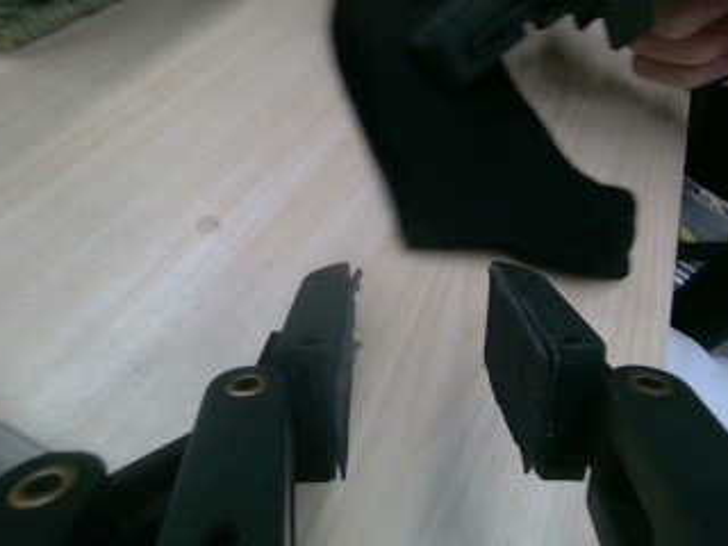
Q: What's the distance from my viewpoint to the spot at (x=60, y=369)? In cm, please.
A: Roughly 10.9 cm from the viewpoint.
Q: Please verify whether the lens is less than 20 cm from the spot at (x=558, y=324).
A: yes
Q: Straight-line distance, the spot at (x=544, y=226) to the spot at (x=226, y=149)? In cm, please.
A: Estimated: 11.5 cm.
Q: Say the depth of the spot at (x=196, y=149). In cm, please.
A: Looks like 15.0 cm.
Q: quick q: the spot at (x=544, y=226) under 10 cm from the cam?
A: no
